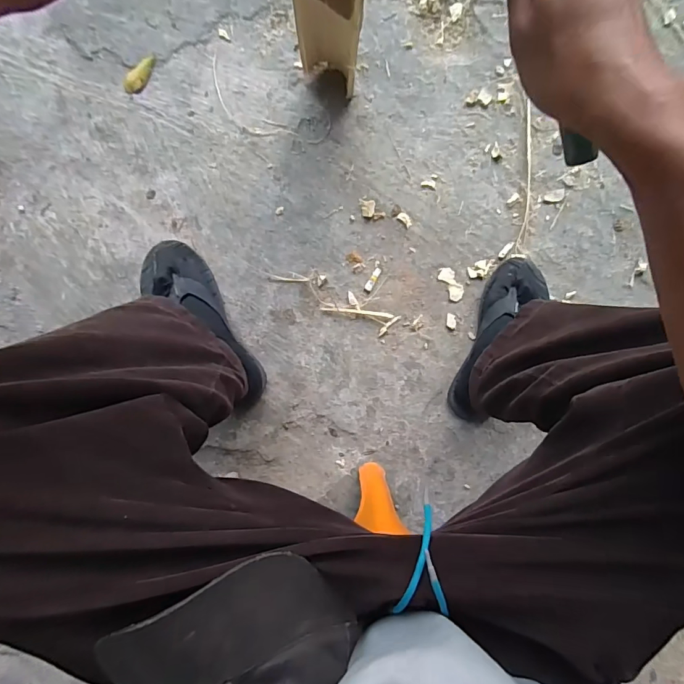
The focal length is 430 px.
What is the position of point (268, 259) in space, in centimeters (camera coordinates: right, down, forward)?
(-11.6, -13.1, 77.3)

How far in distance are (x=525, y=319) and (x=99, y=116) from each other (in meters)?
0.74

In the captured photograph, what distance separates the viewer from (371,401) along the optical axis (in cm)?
75.6

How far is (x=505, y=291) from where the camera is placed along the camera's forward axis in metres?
0.71

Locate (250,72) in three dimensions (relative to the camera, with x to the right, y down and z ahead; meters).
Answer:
(-0.136, -0.424, 0.785)

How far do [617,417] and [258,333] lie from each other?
0.58 m

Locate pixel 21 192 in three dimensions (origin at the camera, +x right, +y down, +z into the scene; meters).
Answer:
(-0.496, -0.224, 0.791)

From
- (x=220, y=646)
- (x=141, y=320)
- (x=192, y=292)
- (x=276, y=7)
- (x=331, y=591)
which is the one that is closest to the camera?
(x=220, y=646)

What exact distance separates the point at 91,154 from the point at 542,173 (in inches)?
29.32

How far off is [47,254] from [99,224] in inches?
3.66

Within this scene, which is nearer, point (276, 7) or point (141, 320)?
point (141, 320)

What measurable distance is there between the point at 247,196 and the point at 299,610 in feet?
2.16

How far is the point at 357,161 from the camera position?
30.26 inches

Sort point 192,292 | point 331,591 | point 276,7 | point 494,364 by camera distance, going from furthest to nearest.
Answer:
point 276,7 → point 192,292 → point 494,364 → point 331,591

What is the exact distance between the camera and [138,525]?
0.28 meters

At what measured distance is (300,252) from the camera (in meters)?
0.77

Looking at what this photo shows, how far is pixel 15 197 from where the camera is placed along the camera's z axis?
2.595ft

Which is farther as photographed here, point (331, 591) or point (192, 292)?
point (192, 292)

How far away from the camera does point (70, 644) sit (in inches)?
10.48

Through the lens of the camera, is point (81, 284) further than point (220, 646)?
Yes

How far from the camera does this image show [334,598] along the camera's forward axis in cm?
31.2

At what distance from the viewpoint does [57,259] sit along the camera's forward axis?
78.1 cm

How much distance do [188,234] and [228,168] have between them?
0.416 ft
